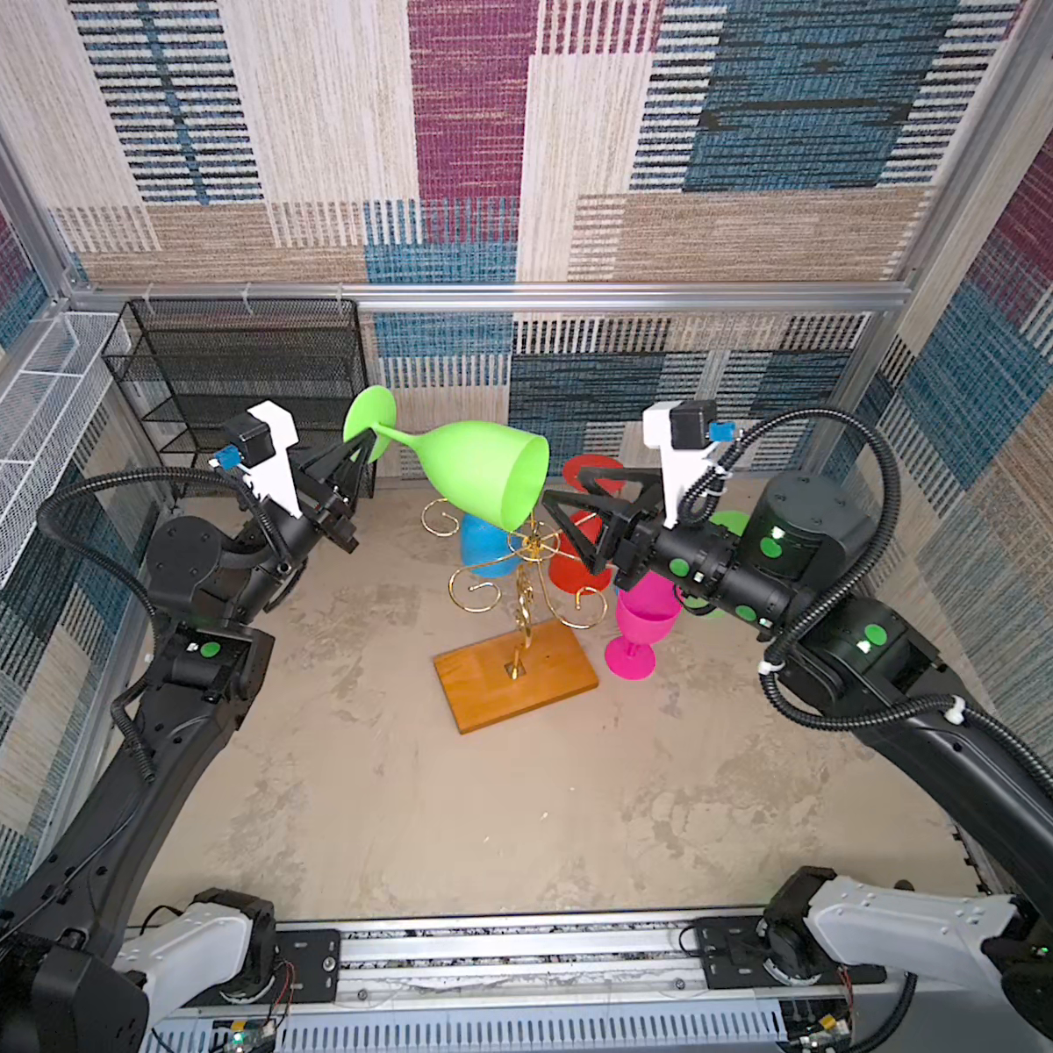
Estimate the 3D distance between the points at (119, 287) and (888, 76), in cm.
100.8
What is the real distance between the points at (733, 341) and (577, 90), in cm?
46.0
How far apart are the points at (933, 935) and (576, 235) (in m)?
0.854
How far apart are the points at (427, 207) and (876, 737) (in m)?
0.785
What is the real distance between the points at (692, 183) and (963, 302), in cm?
38.6
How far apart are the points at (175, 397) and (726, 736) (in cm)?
98.5
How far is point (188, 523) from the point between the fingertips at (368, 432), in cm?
18.8
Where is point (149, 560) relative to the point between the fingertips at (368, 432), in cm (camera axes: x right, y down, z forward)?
-14.2, 11.5, -12.5
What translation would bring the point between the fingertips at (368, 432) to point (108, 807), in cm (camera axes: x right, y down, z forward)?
-15.1, 28.1, -16.5
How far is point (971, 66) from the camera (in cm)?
76.9
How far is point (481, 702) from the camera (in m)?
0.947
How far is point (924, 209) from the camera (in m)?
0.890
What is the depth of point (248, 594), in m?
0.559
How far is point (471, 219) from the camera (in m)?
0.891
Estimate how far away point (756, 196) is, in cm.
87.6
